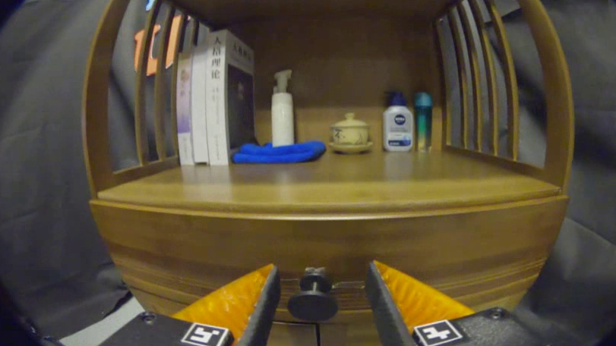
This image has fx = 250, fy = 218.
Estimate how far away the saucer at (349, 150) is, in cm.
47.6
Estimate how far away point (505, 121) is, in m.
0.29
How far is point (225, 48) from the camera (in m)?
0.34
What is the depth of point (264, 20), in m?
0.46
